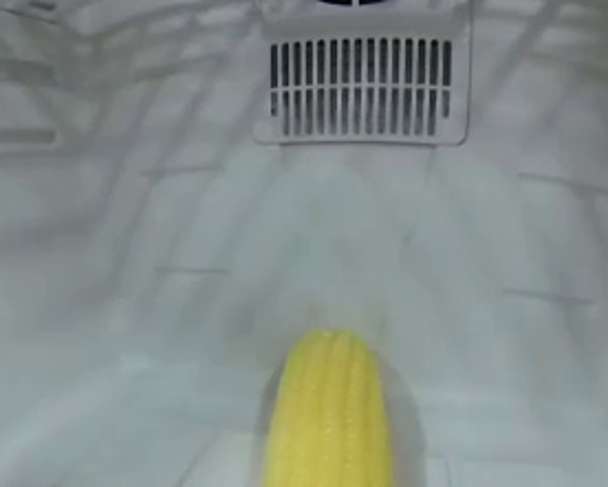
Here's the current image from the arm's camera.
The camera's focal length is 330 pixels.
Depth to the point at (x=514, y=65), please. The point at (x=514, y=65) has a depth from the camera of 0.133 m.
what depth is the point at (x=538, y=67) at The point at (x=538, y=67) has a depth from the camera of 0.130 m.
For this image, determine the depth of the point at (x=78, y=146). The point at (x=78, y=146) sits 0.197 m from the camera.
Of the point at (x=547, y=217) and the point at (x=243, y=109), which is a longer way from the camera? Of the pair the point at (x=547, y=217) and the point at (x=243, y=109), the one farther out is the point at (x=243, y=109).
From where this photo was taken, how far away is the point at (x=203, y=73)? The estimated depth of the point at (x=203, y=73) from the camera is 0.174 m.
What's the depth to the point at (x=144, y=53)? Looking through the camera, the point at (x=144, y=53) is about 0.181 m away.
